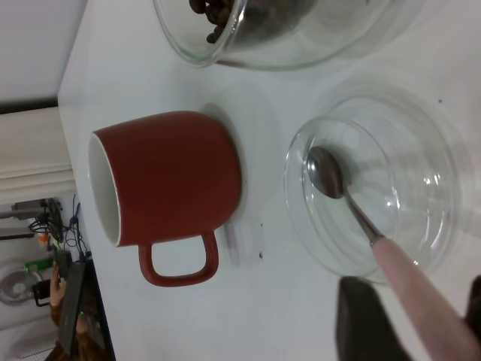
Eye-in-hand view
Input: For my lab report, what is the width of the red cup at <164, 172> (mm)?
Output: My estimate is 108 mm.
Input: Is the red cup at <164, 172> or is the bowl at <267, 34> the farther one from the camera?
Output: The farther one is the red cup.
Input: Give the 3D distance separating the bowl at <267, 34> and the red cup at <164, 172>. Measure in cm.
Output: approx 14.1 cm
